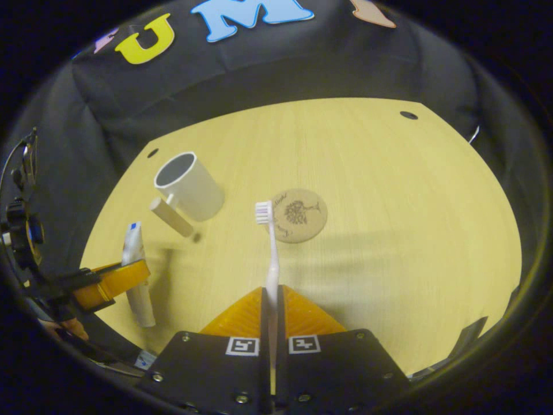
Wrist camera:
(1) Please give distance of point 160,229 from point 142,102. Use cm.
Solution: 73.6
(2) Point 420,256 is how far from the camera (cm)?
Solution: 17.2
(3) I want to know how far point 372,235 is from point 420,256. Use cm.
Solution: 7.6
